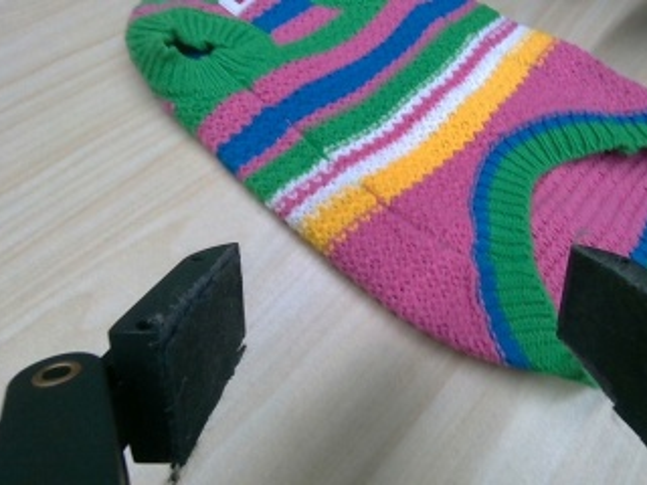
Estimate the distance from the camera to the spot at pixel (x=629, y=197). Reply in plain English.
I'd say 171 millimetres.
How far is the spot at pixel (x=217, y=368) from where the picture was taken? Reply in plain English.
86 millimetres or so.
I'm wondering how far the spot at pixel (x=514, y=243) is from the spot at pixel (x=344, y=195). Reply in plain English.
Best guess: 66 millimetres.
Work out how far the spot at pixel (x=185, y=114) is from the camera's viewpoint. Reply in plain English.
187 millimetres, roughly.
Next: the spot at pixel (x=158, y=378) or the spot at pixel (x=1, y=77), which is closer to the camera? Reply in plain English.
The spot at pixel (x=158, y=378) is nearer the lens.
